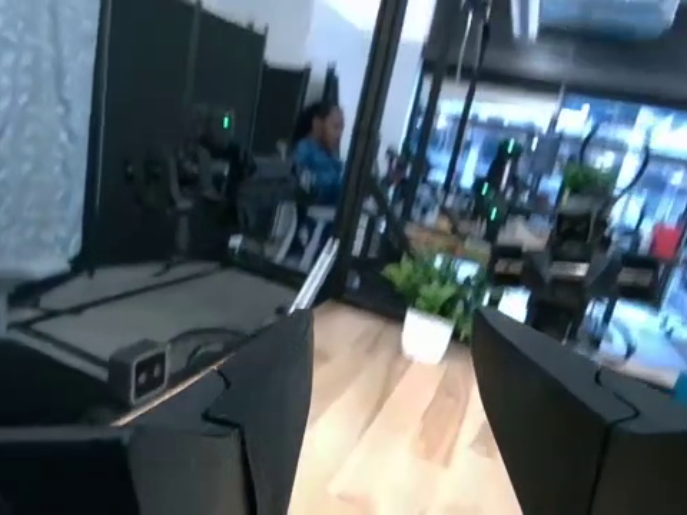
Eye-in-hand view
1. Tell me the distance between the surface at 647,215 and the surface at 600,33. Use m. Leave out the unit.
1.67
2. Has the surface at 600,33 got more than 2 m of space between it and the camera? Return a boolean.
True
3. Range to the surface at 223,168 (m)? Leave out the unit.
0.85
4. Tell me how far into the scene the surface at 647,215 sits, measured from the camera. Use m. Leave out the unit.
4.06
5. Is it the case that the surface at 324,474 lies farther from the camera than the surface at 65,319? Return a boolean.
False
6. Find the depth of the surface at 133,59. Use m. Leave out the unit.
2.67
